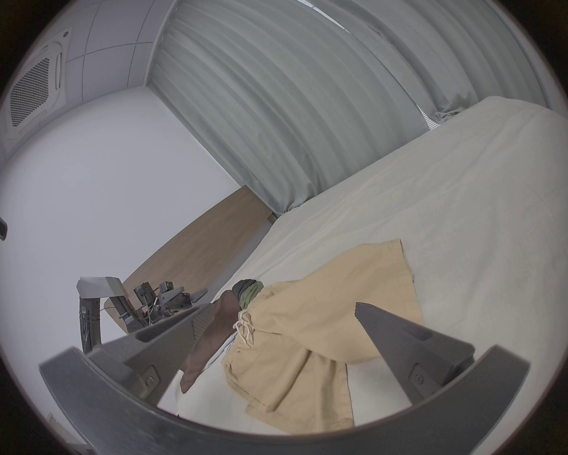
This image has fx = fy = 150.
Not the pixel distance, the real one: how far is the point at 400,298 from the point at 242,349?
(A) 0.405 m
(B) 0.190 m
(A) 0.405 m
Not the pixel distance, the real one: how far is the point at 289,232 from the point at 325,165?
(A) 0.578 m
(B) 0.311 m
(A) 0.578 m
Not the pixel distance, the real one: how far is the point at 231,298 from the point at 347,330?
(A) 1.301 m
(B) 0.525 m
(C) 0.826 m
(B) 0.525 m
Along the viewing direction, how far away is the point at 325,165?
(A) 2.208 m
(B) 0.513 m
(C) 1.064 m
(C) 1.064 m
